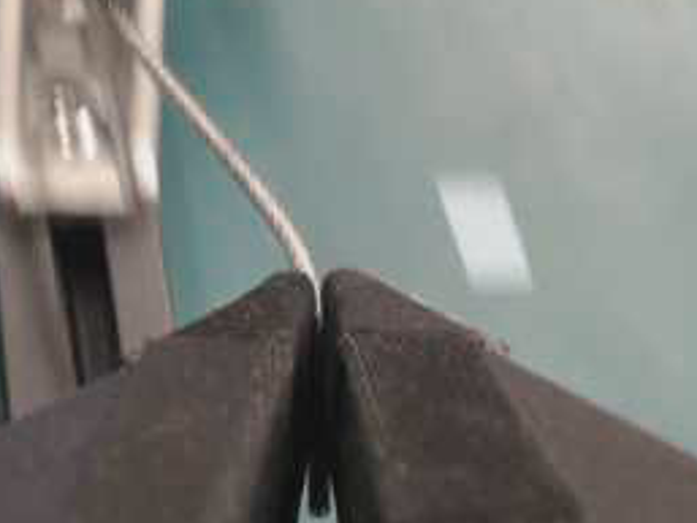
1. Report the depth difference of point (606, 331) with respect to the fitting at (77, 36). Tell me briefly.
Close to 5.2 cm.
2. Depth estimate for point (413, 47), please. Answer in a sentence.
It's about 28.4 cm away.
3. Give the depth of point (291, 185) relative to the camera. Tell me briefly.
About 25.9 cm from the camera.
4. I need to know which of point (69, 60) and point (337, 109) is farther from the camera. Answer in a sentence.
Point (337, 109) lies farther out.
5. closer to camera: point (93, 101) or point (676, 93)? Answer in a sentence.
Point (93, 101) is in front.
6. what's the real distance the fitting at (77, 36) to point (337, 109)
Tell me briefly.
Estimated: 7.4 cm.
